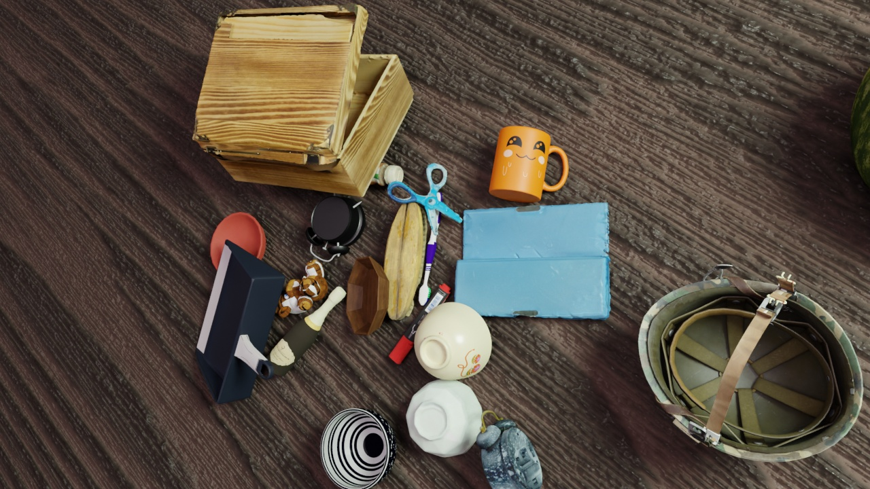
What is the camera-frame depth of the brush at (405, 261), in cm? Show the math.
Opposite edges: (410, 203), (397, 320)
Real span across the line of sight ≈ 19.1 cm
Span in pixels = √((410 − 397)² + (320 − 203)²) = 118 px
Focal length ≈ 620 px
Depth = focal length × real span ÷ span in pixels = 620 × 19.1 ÷ 118 = 100.4 cm
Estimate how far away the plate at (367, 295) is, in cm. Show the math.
Opposite edges: (368, 256), (366, 335)
Real span across the line of sight ≈ 12.7 cm
Span in pixels = √((368 − 366)² + (335 − 256)²) = 79 px
Depth = focal length × real span ÷ span in pixels = 620 × 12.7 ÷ 79 = 99.7 cm
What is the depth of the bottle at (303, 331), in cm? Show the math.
Opposite edges: (343, 288), (274, 372)
Real span across the line of sight ≈ 18.4 cm
Span in pixels = √((343 − 274)² + (372 − 288)²) = 109 px
Depth = focal length × real span ÷ span in pixels = 620 × 18.4 ÷ 109 = 104.7 cm
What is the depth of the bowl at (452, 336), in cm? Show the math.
Opposite edges: (413, 341), (491, 341)
Real span across the line of sight ≈ 11.5 cm
Span in pixels = 491 − 413 = 78 px
Depth = focal length × real span ÷ span in pixels = 620 × 11.5 ÷ 78 = 91.4 cm
